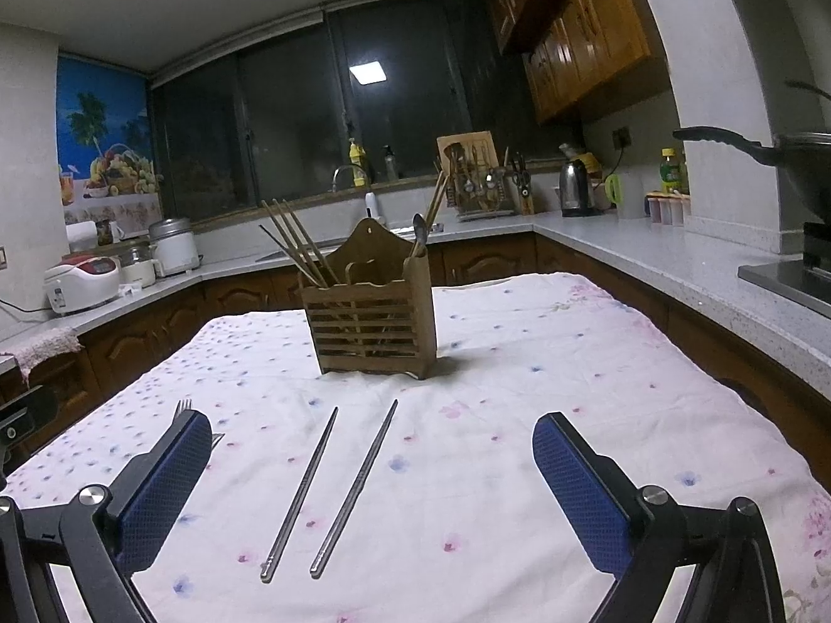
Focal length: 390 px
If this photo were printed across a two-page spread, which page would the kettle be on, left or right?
Right
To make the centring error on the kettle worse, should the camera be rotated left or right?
Left
